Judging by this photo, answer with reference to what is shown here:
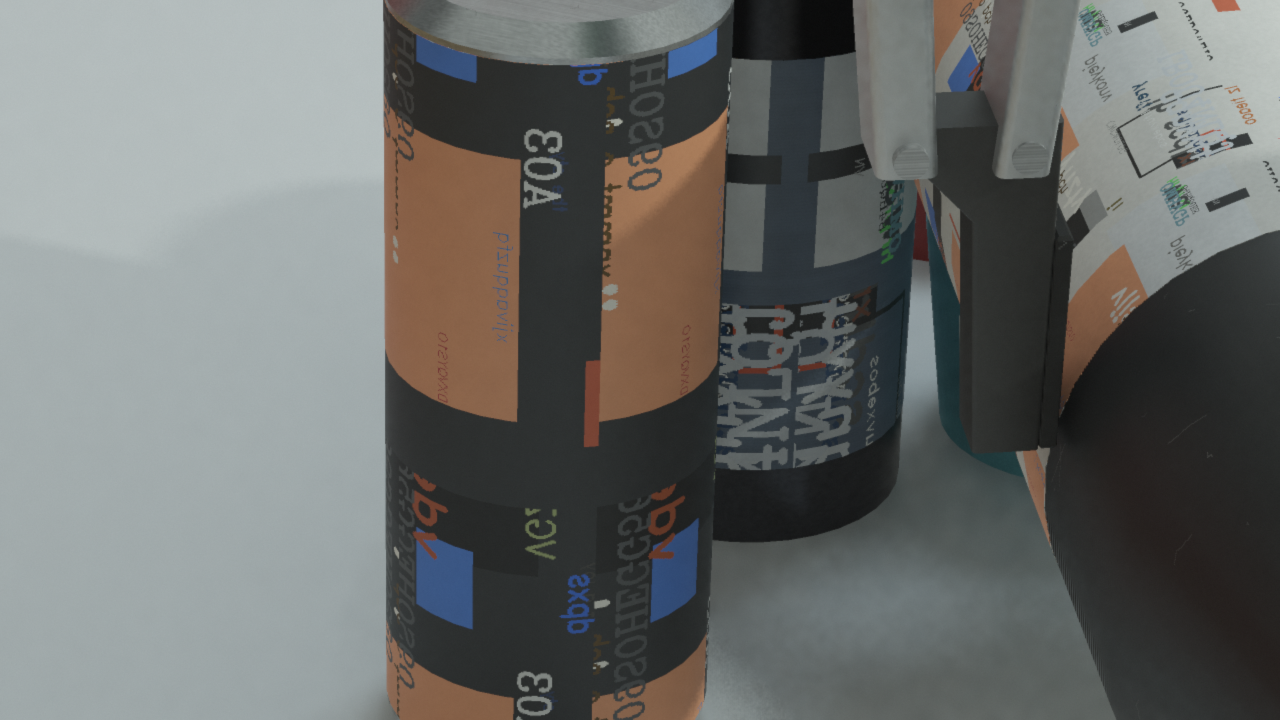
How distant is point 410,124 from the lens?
603 millimetres

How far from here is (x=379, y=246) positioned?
81.9cm

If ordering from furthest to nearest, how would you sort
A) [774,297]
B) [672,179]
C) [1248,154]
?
[774,297] → [672,179] → [1248,154]

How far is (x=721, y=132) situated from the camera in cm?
61.1

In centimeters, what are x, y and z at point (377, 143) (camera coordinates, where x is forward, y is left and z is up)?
(86.2, 5.6, 4.6)

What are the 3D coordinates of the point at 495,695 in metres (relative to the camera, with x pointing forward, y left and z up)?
(0.639, 0.023, -0.053)

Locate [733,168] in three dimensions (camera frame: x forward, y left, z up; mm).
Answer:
(685, -16, 33)

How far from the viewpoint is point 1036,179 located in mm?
508

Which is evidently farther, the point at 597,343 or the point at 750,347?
the point at 750,347

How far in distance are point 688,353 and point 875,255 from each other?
3.53 inches

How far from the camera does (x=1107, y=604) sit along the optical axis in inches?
19.94

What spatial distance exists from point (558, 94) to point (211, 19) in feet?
1.125

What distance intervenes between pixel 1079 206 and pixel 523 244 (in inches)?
3.63

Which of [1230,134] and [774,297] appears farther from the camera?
[774,297]

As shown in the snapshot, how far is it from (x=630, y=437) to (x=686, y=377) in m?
0.013

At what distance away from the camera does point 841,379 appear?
70.9 cm

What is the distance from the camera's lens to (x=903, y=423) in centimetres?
76.0

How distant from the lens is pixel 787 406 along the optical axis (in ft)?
2.320

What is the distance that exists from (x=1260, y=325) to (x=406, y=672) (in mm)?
193

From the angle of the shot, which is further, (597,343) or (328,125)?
(328,125)

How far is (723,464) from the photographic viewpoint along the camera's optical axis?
2.336 ft

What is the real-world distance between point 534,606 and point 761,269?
9.1 cm

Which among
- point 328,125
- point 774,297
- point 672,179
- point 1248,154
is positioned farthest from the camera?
point 328,125
